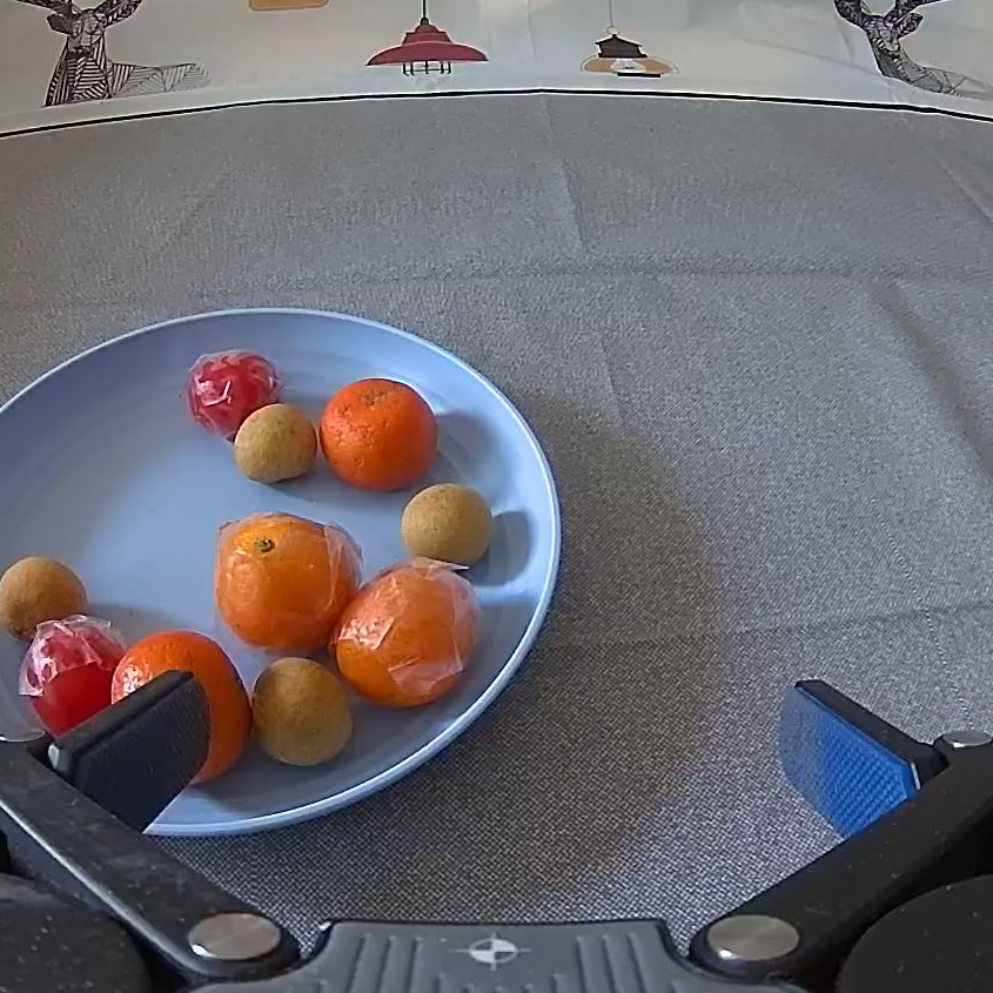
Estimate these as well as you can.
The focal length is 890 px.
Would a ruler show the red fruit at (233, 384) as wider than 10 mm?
yep
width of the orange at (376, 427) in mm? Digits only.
36
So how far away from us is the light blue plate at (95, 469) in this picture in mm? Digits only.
281
